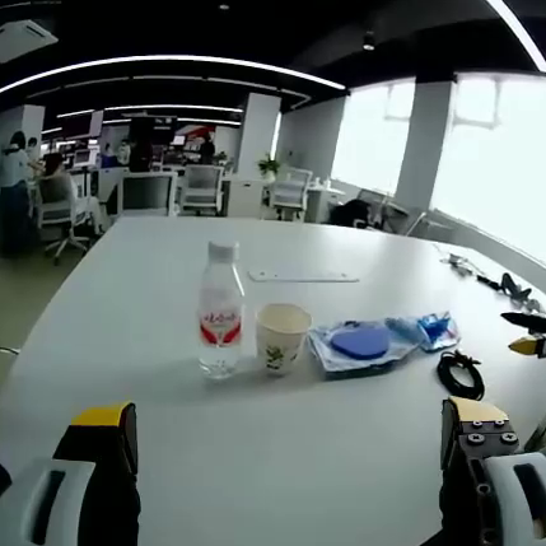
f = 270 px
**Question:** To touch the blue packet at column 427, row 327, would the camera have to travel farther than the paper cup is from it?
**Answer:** Yes

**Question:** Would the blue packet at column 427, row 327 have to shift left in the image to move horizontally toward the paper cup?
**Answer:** Yes

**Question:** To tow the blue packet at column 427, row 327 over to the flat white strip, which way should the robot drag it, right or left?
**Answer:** Left

